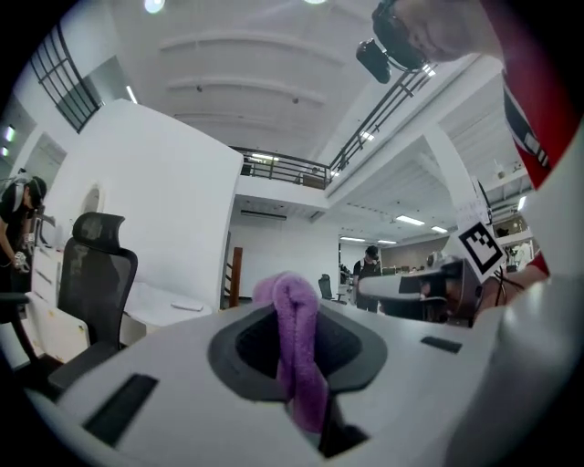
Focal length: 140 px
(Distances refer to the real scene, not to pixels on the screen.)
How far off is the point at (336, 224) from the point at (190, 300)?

~4.11 m

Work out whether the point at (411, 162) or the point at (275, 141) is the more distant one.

the point at (275, 141)

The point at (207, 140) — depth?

~1.04 m

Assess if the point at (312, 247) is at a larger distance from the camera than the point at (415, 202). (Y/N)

Y

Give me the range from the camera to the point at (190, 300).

~0.63 m

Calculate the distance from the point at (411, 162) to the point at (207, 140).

~2.59 m

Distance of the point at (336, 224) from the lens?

~4.18 m

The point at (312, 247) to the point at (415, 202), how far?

~2.83 m

